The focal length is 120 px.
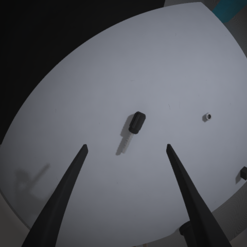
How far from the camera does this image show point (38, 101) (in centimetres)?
26.5

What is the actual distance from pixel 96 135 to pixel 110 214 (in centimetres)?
24.7

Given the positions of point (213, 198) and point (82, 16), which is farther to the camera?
point (82, 16)

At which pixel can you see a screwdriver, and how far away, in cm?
(134,128), 22.0 cm

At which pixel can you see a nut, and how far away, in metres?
(209,116), 0.218 metres

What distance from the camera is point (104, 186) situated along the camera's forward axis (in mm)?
263

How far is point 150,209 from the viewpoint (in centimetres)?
25.6

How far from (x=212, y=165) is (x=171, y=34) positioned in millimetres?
361

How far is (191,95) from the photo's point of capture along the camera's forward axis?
222mm

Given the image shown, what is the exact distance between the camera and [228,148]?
0.219 meters

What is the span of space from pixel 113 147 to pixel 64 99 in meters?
0.163

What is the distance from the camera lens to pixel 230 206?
0.910m

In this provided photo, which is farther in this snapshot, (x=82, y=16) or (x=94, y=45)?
(x=82, y=16)

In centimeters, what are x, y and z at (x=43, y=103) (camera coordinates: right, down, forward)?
(-21.8, -5.3, 26.3)

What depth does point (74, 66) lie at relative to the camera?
0.246 metres

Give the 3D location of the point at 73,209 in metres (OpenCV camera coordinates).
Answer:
(-0.171, 0.278, 0.286)

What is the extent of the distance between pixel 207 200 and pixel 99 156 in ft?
1.173

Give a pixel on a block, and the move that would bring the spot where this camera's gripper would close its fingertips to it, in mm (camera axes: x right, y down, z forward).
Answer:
[245,173], offset (371, 137, 86)

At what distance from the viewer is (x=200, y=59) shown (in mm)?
211
